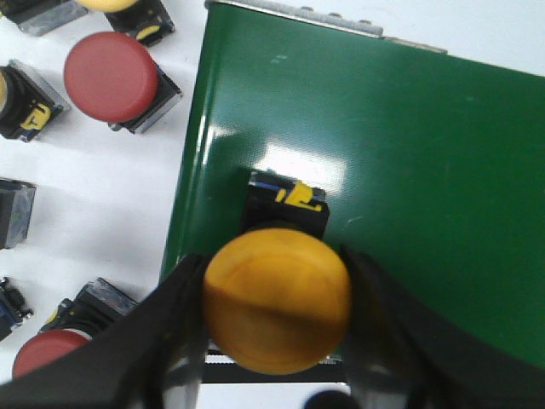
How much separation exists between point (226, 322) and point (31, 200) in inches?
7.59

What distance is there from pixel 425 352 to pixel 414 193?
0.446 ft

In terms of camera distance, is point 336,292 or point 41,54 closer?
point 336,292

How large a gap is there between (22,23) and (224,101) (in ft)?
0.41

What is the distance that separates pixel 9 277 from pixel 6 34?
143 mm

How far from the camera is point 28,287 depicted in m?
0.25

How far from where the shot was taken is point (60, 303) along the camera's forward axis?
21.5cm

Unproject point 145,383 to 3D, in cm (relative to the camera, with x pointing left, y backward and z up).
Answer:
(2.0, -6.5, -3.0)

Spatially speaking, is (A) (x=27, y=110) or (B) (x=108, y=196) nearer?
(A) (x=27, y=110)

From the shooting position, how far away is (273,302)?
0.344ft

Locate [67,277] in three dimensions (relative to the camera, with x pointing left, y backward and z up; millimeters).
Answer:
(124, -254, -55)

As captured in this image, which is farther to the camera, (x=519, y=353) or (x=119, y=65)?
(x=519, y=353)

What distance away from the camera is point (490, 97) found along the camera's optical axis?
197mm

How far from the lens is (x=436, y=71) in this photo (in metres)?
0.19

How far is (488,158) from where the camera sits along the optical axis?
199 mm

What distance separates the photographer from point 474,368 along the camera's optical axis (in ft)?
0.21

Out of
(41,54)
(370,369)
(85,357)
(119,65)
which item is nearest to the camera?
(85,357)

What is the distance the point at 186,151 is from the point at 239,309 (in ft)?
0.34

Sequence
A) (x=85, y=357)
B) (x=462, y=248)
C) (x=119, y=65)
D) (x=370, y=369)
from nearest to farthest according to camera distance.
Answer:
(x=85, y=357), (x=370, y=369), (x=119, y=65), (x=462, y=248)

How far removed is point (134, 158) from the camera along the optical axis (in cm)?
25.3

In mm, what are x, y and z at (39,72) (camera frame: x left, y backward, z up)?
(137, -247, 66)

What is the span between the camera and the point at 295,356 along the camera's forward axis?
0.11 m

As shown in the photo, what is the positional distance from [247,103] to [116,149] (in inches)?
4.17
